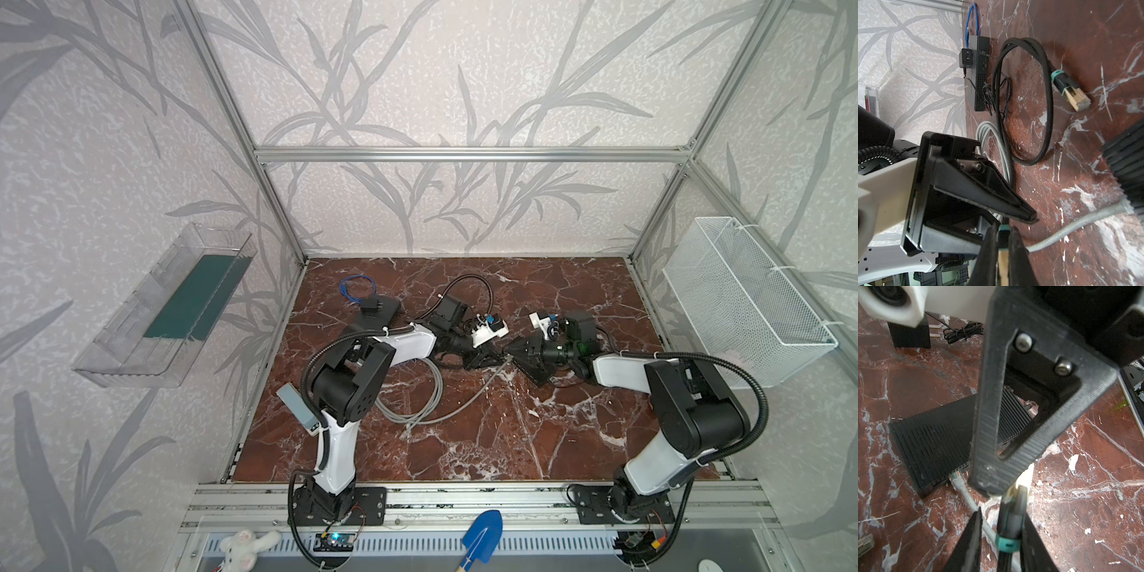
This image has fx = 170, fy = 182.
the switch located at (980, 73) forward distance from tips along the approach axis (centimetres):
35
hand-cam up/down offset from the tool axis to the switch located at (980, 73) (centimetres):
up 4
